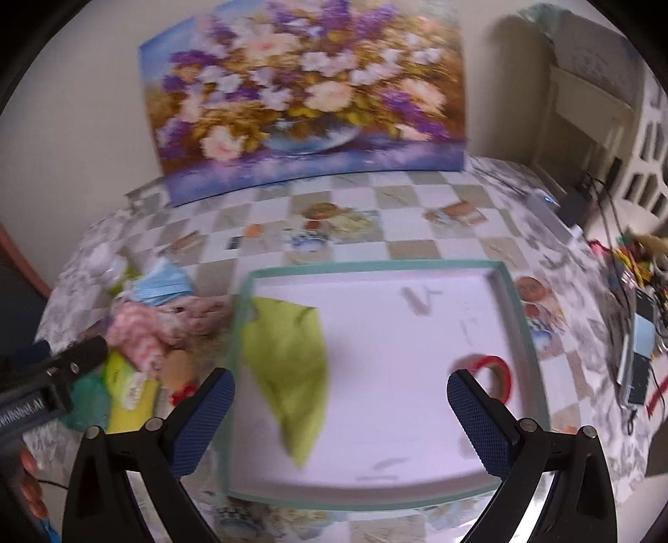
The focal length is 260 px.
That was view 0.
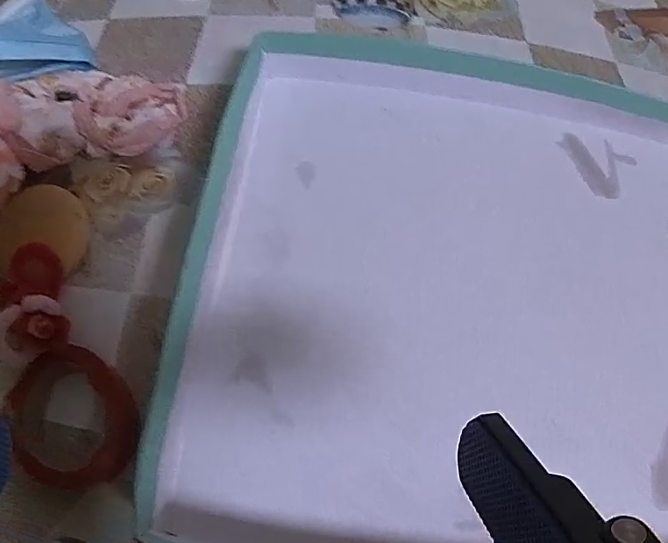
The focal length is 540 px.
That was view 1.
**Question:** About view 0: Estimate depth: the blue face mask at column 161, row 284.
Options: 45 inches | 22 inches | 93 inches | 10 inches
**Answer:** 10 inches

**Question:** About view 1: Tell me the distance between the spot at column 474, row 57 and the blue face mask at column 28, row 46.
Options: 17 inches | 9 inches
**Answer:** 9 inches

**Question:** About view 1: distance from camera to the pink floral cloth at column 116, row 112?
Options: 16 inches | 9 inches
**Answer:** 9 inches

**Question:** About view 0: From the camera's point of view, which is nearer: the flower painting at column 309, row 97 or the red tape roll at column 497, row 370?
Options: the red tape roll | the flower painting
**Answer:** the red tape roll

